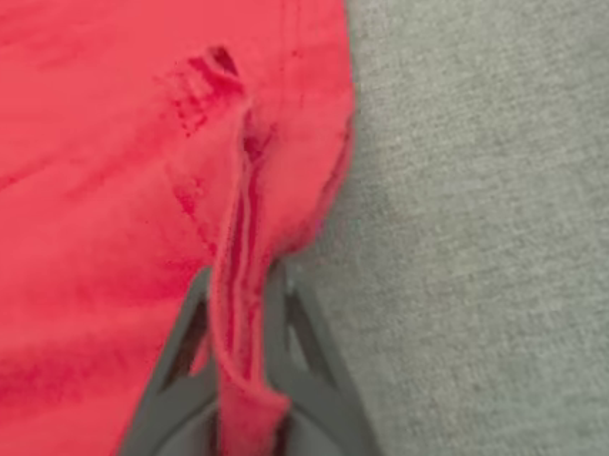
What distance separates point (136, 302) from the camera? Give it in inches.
5.7 inches

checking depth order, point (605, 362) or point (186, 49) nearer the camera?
Point (605, 362)

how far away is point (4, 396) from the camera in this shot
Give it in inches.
5.4 inches

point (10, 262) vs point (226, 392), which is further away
Point (10, 262)

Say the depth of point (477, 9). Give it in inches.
7.3 inches

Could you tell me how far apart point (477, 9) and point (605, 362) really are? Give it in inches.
3.9 inches

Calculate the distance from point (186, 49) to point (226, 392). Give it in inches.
5.6 inches

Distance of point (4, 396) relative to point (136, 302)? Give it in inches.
1.3 inches

